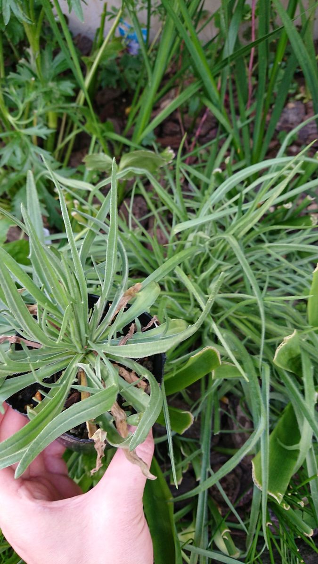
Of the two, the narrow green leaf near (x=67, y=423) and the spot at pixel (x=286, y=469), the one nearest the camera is the narrow green leaf near (x=67, y=423).
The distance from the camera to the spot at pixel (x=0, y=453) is 0.264m.
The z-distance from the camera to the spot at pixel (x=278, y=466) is 0.349m.
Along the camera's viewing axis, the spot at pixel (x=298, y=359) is 0.373m out.
